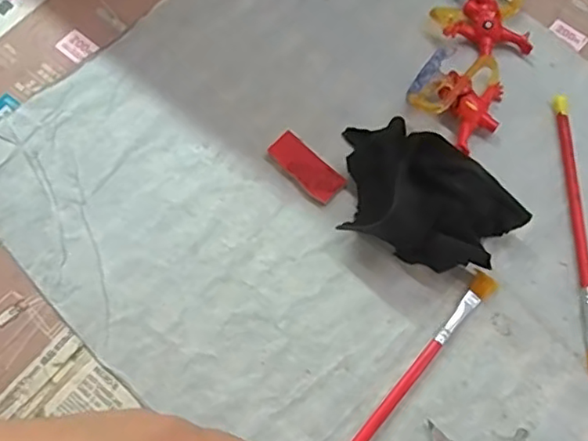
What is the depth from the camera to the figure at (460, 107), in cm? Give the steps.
Opposite edges: (424, 64), (495, 131)
Physical size across the line of sight ≈ 5.3 cm
Size in the image = sqrt((495 - 424)^2 + (131 - 64)^2) = 98 px
Focal length ≈ 620 px
Distance = focal length * physical size / size in the image = 620 * 5.3 / 98 = 33.5 cm
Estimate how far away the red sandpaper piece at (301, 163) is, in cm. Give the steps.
Opposite edges: (274, 140), (335, 194)
Physical size across the line of sight ≈ 4.4 cm
Size in the image = sqrt((335 - 274)^2 + (194 - 140)^2) = 81 px
Distance = focal length * physical size / size in the image = 620 * 4.4 / 81 = 33.7 cm
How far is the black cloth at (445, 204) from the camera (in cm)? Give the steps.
Opposite edges: (341, 133), (528, 222)
Physical size across the line of sight ≈ 10.5 cm
Size in the image = sqrt((528 - 341)^2 + (222 - 133)^2) = 207 px
Distance = focal length * physical size / size in the image = 620 * 10.5 / 207 = 31.4 cm
